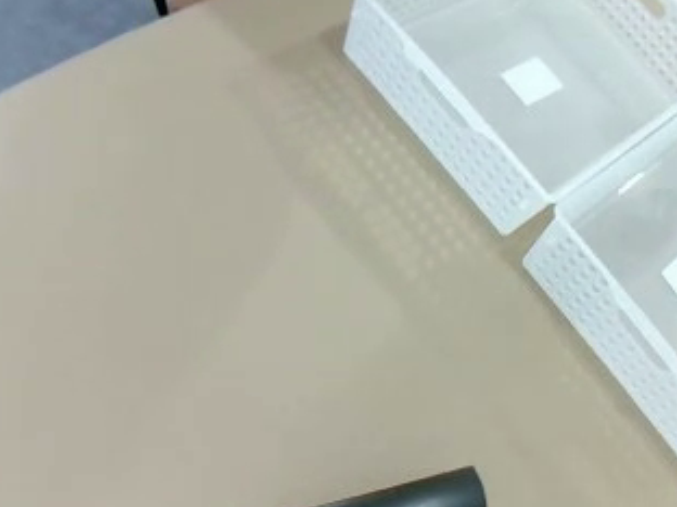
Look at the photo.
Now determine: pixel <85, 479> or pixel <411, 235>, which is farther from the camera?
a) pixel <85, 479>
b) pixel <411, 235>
b) pixel <411, 235>
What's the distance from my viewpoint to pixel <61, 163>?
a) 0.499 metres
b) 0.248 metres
a) 0.499 metres
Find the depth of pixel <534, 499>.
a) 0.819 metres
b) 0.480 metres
b) 0.480 metres
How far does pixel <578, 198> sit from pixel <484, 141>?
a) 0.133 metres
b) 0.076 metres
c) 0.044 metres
b) 0.076 metres
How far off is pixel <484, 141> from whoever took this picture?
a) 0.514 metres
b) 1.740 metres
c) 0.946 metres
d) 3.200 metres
a) 0.514 metres
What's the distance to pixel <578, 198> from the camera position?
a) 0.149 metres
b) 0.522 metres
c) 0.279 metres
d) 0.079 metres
b) 0.522 metres
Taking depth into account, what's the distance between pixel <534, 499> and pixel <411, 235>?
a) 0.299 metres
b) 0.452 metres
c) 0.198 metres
c) 0.198 metres
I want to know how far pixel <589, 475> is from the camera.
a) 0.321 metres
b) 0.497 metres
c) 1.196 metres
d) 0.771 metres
b) 0.497 metres
